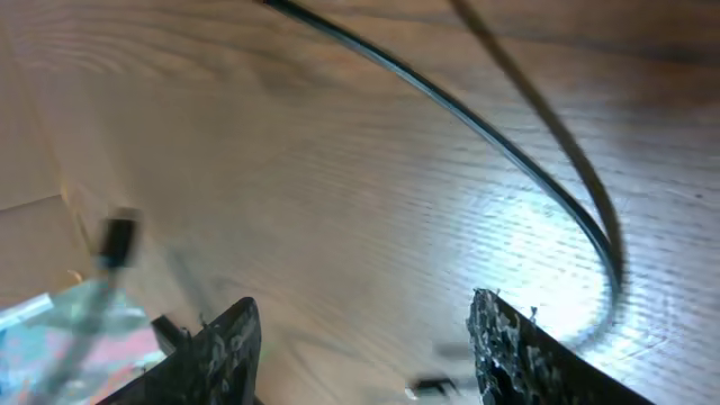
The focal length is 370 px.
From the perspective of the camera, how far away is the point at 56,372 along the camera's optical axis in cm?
84.3

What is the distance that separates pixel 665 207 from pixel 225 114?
24.8 centimetres

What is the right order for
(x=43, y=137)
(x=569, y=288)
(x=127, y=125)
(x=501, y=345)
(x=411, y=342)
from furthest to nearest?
1. (x=43, y=137)
2. (x=127, y=125)
3. (x=411, y=342)
4. (x=569, y=288)
5. (x=501, y=345)

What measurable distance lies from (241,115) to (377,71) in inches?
4.73

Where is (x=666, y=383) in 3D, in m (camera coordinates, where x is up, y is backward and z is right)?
(-0.066, -0.132, 0.113)

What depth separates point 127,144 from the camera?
16.36 inches

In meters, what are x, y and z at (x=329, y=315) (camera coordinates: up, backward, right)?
(-0.083, -0.264, -0.020)

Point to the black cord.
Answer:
[495,140]

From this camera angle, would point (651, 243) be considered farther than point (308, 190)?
No

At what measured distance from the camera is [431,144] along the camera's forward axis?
0.16 metres

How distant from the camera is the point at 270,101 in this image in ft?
0.73

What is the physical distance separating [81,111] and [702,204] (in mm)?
623

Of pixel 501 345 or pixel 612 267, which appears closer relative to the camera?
pixel 501 345

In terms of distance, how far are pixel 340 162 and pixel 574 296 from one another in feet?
0.41

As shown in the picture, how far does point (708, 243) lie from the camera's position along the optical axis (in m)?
0.11

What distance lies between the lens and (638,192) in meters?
0.12

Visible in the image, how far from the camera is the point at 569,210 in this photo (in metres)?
0.13

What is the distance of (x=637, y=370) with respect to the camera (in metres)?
0.14
